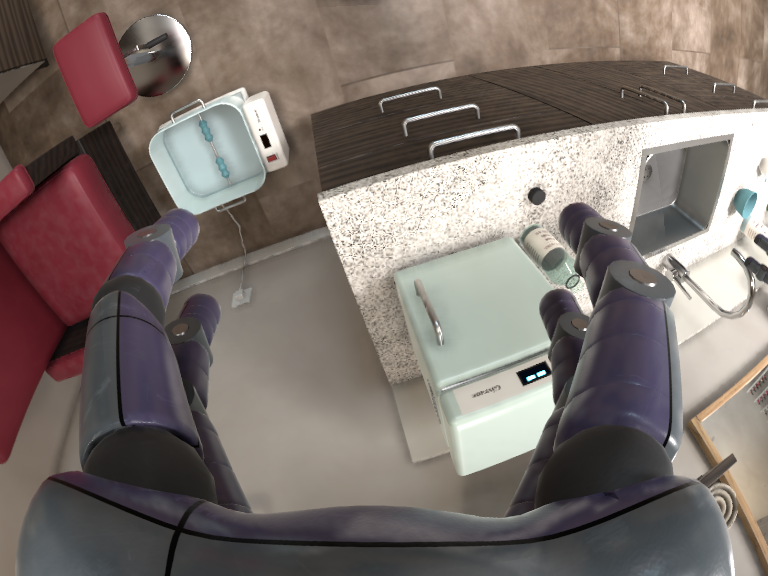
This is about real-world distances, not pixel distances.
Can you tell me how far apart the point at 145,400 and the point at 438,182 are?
0.570 m

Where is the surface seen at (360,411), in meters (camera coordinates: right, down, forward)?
(-0.060, 0.316, 0.884)

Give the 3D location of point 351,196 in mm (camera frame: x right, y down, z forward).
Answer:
(-51, -144, 554)

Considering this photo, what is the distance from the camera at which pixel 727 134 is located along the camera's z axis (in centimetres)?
59.7

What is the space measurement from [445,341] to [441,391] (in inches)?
2.89

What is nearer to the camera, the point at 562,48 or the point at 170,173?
the point at 170,173

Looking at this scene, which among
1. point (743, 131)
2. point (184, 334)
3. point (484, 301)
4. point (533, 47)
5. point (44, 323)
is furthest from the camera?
point (533, 47)

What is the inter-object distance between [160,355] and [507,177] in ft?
2.042

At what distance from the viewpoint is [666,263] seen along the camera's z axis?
0.836m

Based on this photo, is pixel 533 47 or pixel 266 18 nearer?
pixel 266 18

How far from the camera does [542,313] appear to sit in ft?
0.522

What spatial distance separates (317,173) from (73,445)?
1.510 metres

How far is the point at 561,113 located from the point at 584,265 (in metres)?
0.808

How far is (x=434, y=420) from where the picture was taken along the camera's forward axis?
80.6 centimetres

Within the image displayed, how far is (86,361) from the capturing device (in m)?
0.054

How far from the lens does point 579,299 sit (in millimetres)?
861

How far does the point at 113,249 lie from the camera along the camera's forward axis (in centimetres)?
89.3

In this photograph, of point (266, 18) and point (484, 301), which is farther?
point (266, 18)

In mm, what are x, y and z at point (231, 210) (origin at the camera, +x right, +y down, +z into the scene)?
(-646, -328, 1409)

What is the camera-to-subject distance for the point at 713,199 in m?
0.755

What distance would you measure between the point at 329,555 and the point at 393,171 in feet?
1.911

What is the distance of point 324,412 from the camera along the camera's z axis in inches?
35.54

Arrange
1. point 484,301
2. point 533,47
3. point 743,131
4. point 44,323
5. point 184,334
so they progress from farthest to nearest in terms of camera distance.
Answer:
point 533,47 → point 44,323 → point 743,131 → point 484,301 → point 184,334
